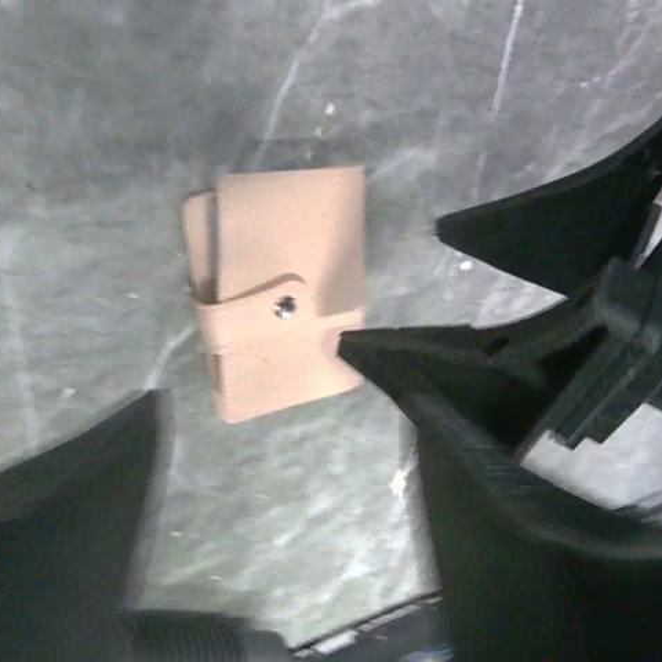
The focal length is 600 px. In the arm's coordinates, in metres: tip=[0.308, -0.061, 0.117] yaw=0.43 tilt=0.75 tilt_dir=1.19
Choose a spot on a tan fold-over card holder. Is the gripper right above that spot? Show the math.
Tan fold-over card holder: at (275, 226)
Spot straight below the gripper: (137, 288)
Error right in the image ≈ 0.055 m
Error up in the image ≈ 0.020 m
Image right, in the arm's axes = (cos(yaw), sin(yaw)) = (cos(0.43), sin(0.43)) = (0.909, 0.417)
Image up, in the arm's axes = (-sin(yaw), cos(yaw)) = (-0.417, 0.909)
Move = error right * image right + error up * image up = 0.055 * (0.909, 0.417) + 0.020 * (-0.417, 0.909) = (0.042, 0.041) m
Target = tip + move = (0.308, -0.061) + (0.042, 0.041) = (0.350, -0.020) m
Length of the move = sqrt(0.042^2 + 0.041^2) = 0.059 m
Lined up (within 0.02 m)? 0.059 >= 0.02, so no
